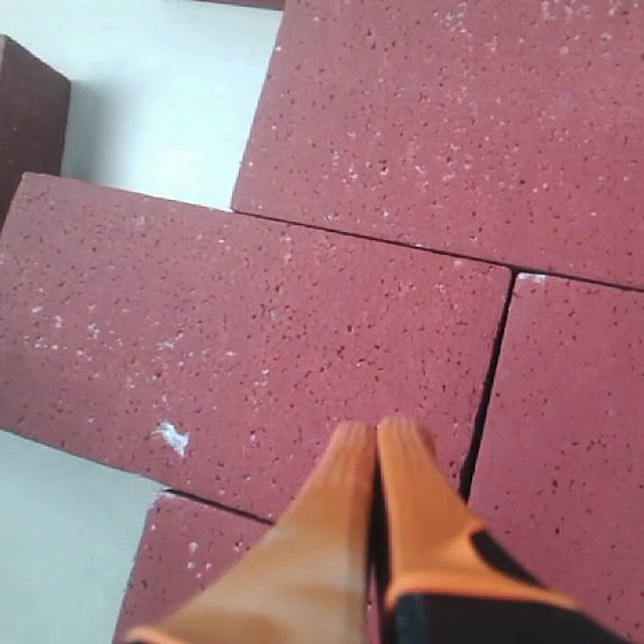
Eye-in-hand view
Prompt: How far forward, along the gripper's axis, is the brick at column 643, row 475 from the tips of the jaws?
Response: roughly 9.3 centimeters

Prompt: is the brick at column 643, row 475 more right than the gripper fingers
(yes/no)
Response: yes

